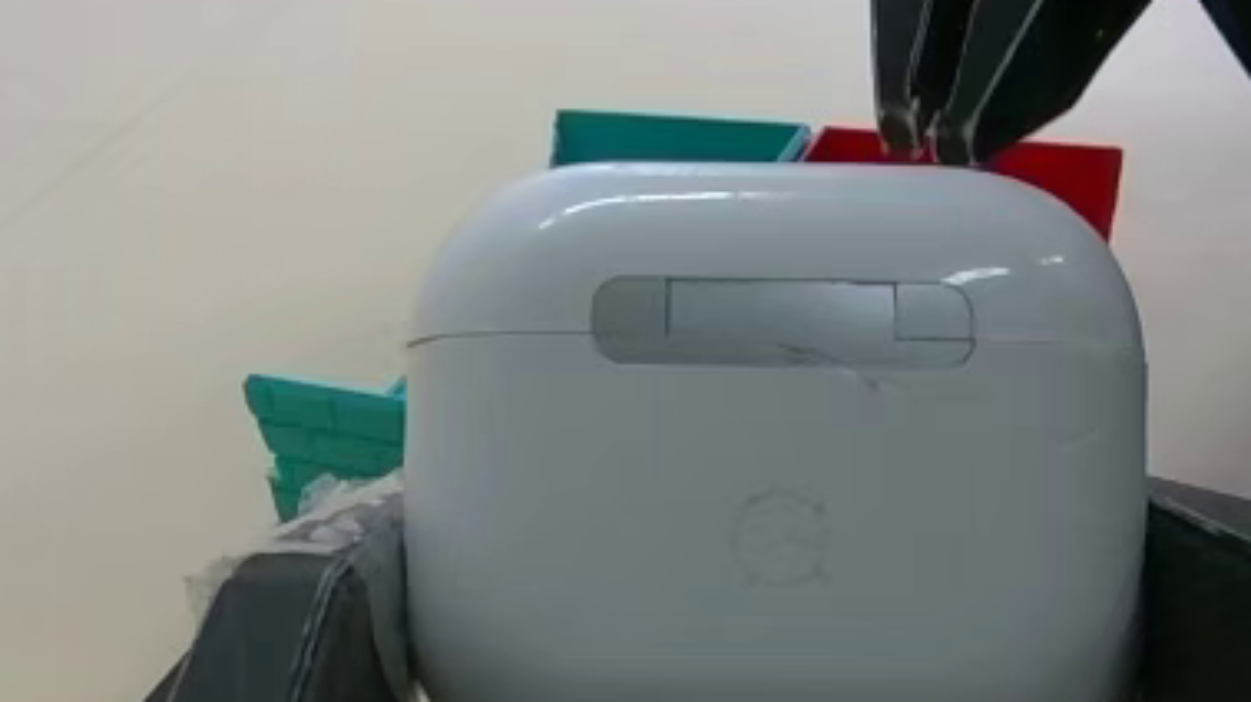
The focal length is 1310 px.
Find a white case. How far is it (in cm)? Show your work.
Pixel: (776, 445)
Opposite edges: (408, 481), (1143, 481)
Apparent size = 1143 - 408 = 735 px
Actual size ≈ 5.1 cm
Distance from the camera = focal length × actual size / apparent size = 1310 × 5.1 / 735 = 9.1 cm
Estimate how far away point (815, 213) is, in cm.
9.2
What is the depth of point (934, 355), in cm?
8.9
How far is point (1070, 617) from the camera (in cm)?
8.6
